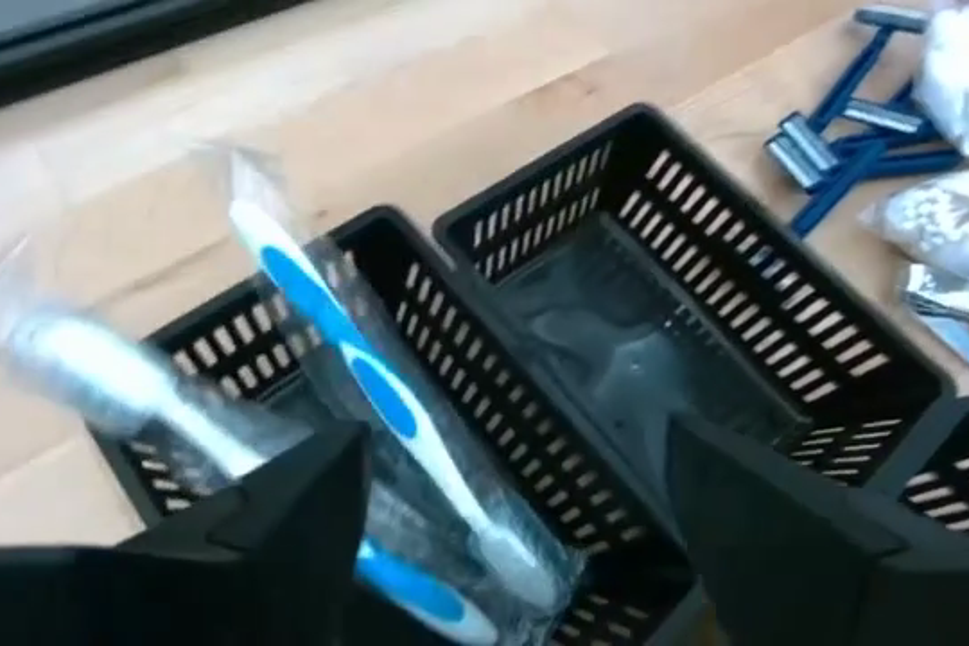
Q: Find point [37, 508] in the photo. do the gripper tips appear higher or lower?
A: higher
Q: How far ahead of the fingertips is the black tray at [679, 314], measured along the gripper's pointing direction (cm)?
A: 14.4 centimetres
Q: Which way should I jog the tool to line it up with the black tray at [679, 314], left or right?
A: right
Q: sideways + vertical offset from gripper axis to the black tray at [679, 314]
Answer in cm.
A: right: 8.4 centimetres, down: 2.5 centimetres
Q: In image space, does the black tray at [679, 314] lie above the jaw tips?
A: yes
